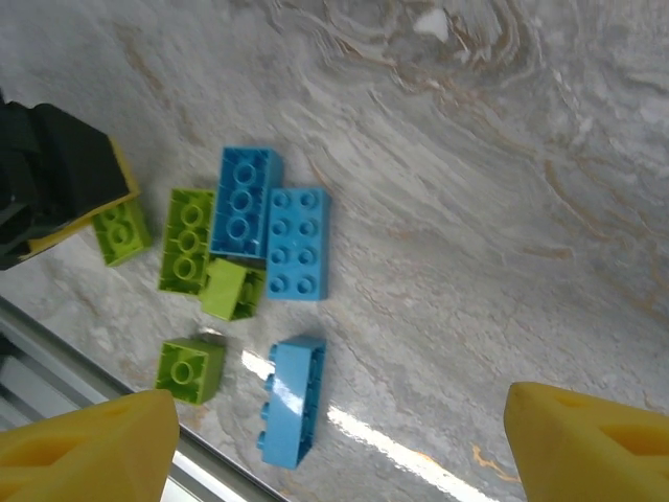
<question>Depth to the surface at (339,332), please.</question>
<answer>24 centimeters.</answer>
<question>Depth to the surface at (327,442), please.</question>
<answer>24 centimeters.</answer>
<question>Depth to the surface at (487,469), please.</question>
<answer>22 centimeters.</answer>
